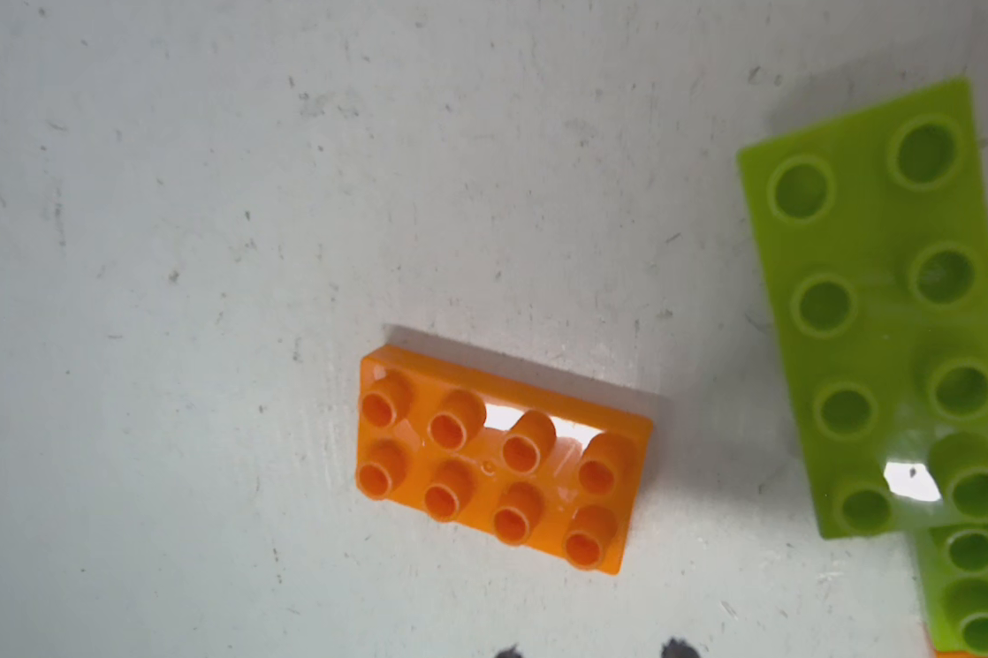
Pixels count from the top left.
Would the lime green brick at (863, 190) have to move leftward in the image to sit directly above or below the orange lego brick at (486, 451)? yes
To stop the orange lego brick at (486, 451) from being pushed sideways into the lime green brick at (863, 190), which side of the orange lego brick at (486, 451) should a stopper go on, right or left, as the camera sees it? right
